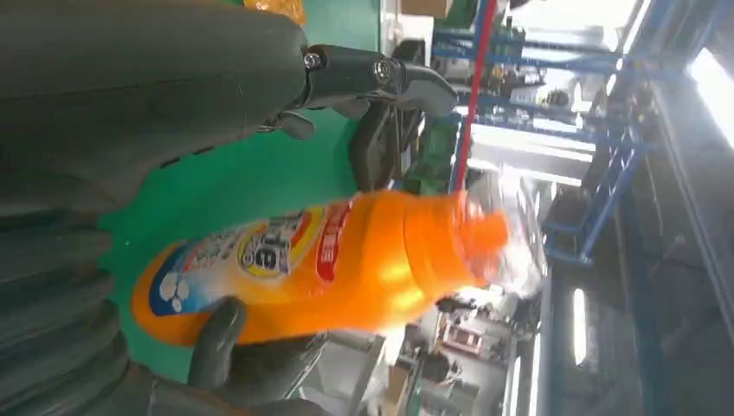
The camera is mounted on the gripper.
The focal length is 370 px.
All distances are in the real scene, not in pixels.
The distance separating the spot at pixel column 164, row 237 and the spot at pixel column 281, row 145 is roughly two hundred twenty-seven millimetres.
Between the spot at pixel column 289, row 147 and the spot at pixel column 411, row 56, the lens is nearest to the spot at pixel column 289, row 147.
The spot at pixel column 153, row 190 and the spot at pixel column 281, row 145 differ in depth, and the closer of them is the spot at pixel column 153, row 190.
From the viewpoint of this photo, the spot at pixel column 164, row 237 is three hundred sixty-two millimetres away.
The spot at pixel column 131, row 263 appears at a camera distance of three hundred thirty-two millimetres.
